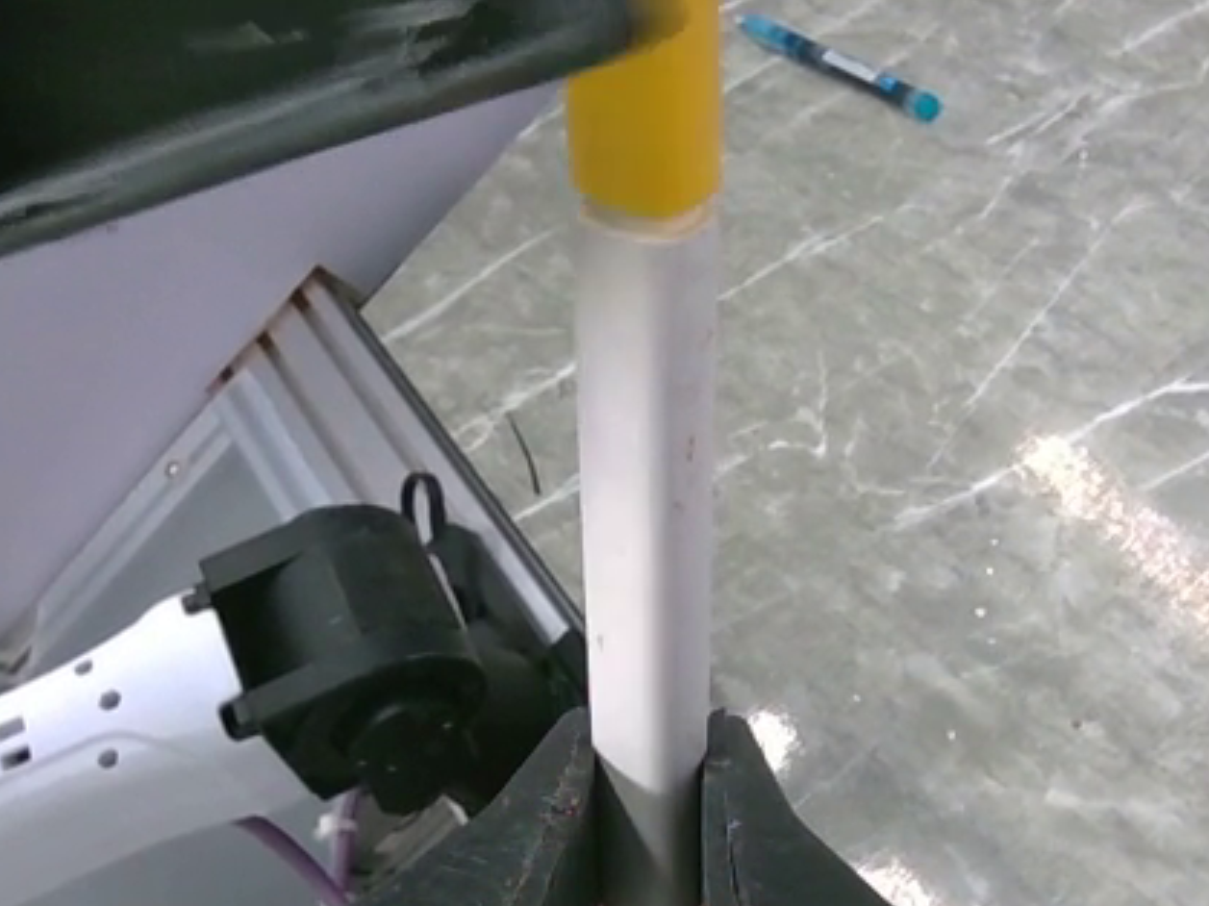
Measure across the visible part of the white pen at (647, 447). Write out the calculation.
True span ≈ 1.2 cm
Endpoints: (581, 447), (711, 447)
Span in pixels = 711 - 581 = 130 px
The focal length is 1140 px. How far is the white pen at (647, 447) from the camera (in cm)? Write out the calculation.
Distance = focal length · true span / span in pixels = 1140 · 1.2 / 130 = 10.5 cm
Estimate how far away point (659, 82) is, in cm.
8.5
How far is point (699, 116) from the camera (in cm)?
8.8
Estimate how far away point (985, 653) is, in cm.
39.5
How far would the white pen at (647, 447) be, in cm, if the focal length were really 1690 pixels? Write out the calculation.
Distance = focal length · true span / span in pixels = 1690 · 1.2 / 130 = 15.6 cm
